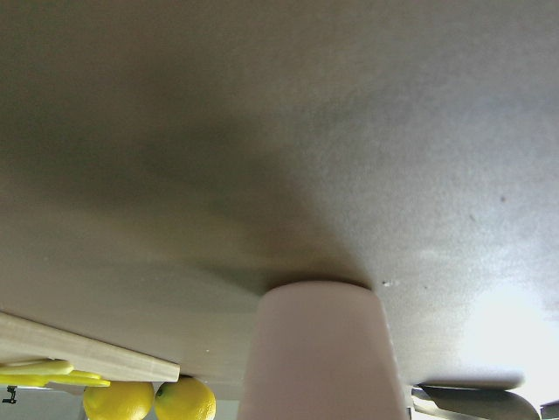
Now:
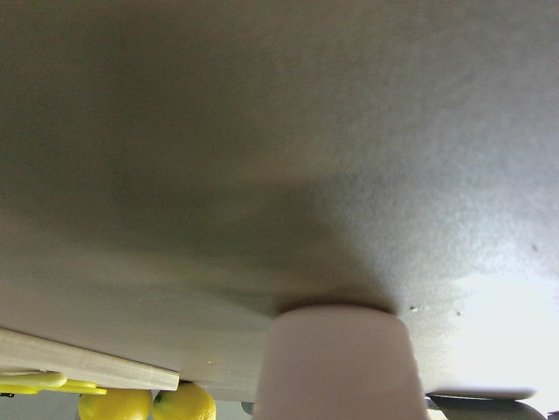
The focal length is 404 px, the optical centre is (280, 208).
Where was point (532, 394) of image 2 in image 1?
[520, 381]
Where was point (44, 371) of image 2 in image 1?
[52, 359]
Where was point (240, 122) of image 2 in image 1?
[220, 111]
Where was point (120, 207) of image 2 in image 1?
[127, 187]
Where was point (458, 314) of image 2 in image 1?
[426, 288]
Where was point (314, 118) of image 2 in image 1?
[275, 107]
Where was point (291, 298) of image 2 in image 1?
[276, 275]
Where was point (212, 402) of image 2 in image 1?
[212, 396]
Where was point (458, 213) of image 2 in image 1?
[402, 187]
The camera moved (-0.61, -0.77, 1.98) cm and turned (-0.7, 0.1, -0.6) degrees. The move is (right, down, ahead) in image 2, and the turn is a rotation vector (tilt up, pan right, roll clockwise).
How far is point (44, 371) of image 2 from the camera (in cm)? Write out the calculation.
Match in image 1: (52, 359)
Lens distortion: small
Corrected for the turn = (52, 359) rotated by (0.7, -0.1, 0.6) degrees = (51, 351)
Shift in y = 351 - 371 = -20 px
Pixels from centre = 351 - 208 = 143 px
Depth = (focal length * move down - pixels from centre * move ahead) / shift = (404 * (-0.77) - 143 * 1.98) / (-20) = (-311.08 - 283.14) / (-20) = -594.22 / (-20) = 29.7 cm
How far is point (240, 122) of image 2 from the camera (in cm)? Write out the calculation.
Match in image 1: (220, 111)
Lens distortion: small
Corrected for the turn = (220, 111) rotated by (0.7, -0.1, 0.6) degrees = (220, 105)
Shift in x = 220 - 240 = -20 px
Pixels from centre = 220 - 280 = -60 px
Depth = (focal length * move right - pixels from centre * move ahead) / shift = (404 * (-0.61) - (-60) * 1.98) / (-20) = (-246.44 - (-118.8)) / (-20) = -127.64 / (-20) = 6.4 cm
